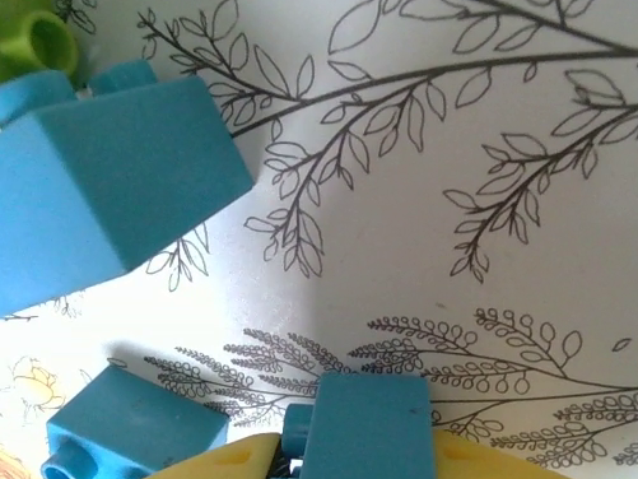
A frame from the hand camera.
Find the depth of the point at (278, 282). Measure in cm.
9 cm
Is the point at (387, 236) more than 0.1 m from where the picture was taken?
no
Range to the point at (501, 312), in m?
0.08 m
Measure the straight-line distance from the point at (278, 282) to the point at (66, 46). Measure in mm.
49 mm
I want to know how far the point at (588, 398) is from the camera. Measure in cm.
8 cm
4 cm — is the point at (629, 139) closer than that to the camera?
no
